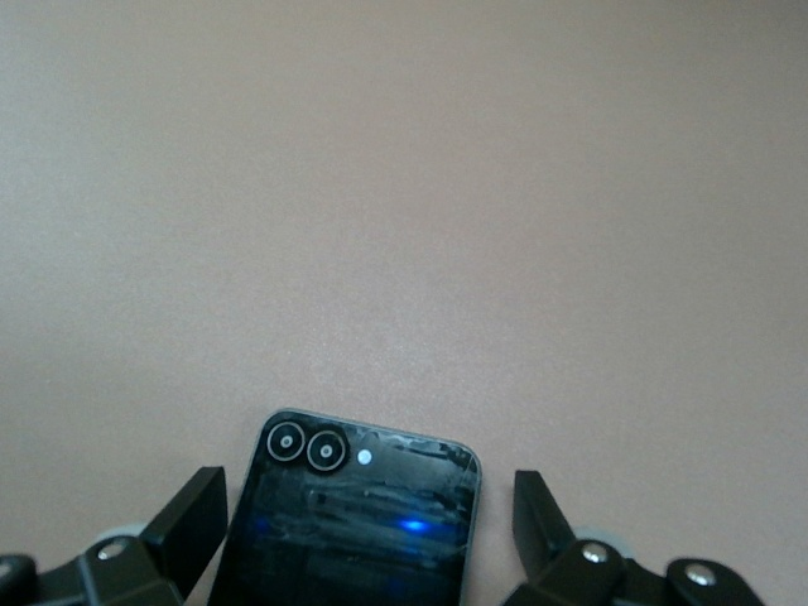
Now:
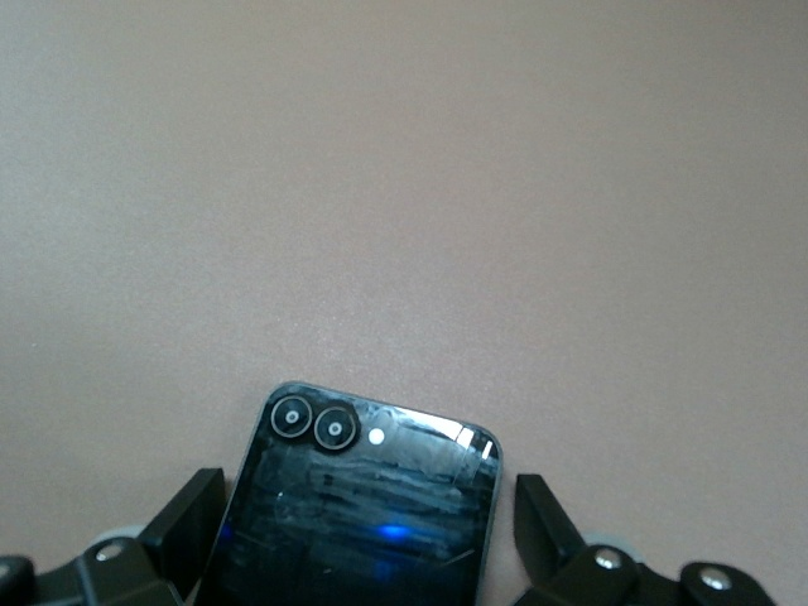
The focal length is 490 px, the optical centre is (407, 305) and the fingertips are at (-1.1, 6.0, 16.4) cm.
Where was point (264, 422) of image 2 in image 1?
[261, 447]
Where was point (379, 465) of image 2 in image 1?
[368, 484]
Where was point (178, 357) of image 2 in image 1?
[181, 387]
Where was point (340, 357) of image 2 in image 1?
[331, 381]
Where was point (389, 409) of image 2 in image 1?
[376, 431]
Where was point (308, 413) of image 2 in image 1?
[301, 437]
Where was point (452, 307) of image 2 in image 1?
[435, 328]
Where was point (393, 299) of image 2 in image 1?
[379, 324]
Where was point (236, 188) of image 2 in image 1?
[235, 200]
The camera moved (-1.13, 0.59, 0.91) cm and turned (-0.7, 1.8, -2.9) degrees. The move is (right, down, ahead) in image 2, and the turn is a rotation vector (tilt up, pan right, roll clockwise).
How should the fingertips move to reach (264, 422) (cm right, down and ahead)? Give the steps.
Match in image 1: (261, 447)
Lens distortion: small
Corrected for the turn = (261, 447) rotated by (0.7, -1.8, 2.9) degrees = (238, 434)
Shift in x = 238 - 264 = -26 px
Pixels from centre = 238 - 407 = -169 px
Depth = (focal length · move right - pixels from centre · move ahead) / shift = (490 · (-1.13) - (-169) · 0.91) / (-26) = (-553.7 - (-153.79)) / (-26) = -399.91 / (-26) = 15.4 cm
Right of the camera = (x - centre x) · depth / focal length = (264 - 407) · 15.4 / 490 = -4.5 cm
Down from the camera = (y - centre y) · depth / focal length = (422 - 305) · 15.4 / 490 = 3.7 cm
From the fingertips = (right, down, depth) - fingertips = (-4.5, 3.7, 15.4) - (-1.1, 6.0, 16.4) = (-3.4, -2.3, -1.0) cm
Between the fingers? no
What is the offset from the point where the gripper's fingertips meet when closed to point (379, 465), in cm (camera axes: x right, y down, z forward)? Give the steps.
Match in image 1: (368, 484)
Lens distortion: small
Corrected for the turn = (368, 484) rotated by (0.7, -1.8, 2.9) degrees = (344, 475)
Shift in x = 344 - 379 = -35 px
Pixels from centre = 344 - 407 = -63 px
Depth = (focal length · move right - pixels from centre · move ahead) / shift = (490 · (-1.13) - (-63) · 0.91) / (-35) = (-553.7 - (-57.33)) / (-35) = -496.37 / (-35) = 14.2 cm
Right of the camera = (x - centre x) · depth / focal length = (379 - 407) · 14.2 / 490 = -0.8 cm
Down from the camera = (y - centre y) · depth / focal length = (465 - 305) · 14.2 / 490 = 4.6 cm
From the fingertips = (right, down, depth) - fingertips = (-0.8, 4.6, 14.2) - (-1.1, 6.0, 16.4) = (0.3, -1.4, -2.2) cm
Between the fingers? maybe
